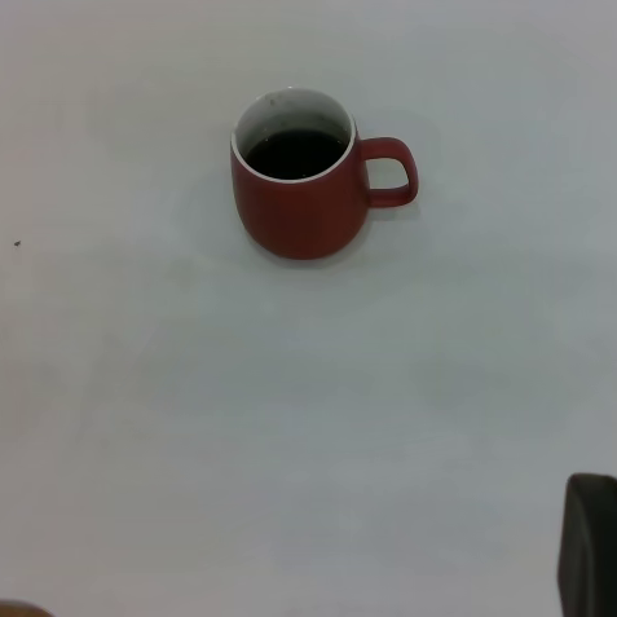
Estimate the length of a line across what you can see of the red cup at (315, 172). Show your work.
Physical span ~ 11.1 cm
Opposite edges: (264, 96), (356, 232)
Span in the image = sqrt((356 - 264)**2 + (232 - 96)**2) = 164 px
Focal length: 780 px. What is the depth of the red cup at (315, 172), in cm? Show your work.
Depth = focal length * physical span / span in the image = 780 * 11.1 / 164 = 52.8 cm
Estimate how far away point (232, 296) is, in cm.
55.2
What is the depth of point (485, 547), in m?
0.463
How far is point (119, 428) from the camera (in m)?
0.503
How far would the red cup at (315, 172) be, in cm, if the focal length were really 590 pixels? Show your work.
Depth = focal length * physical span / span in the image = 590 * 11.1 / 164 = 39.9 cm
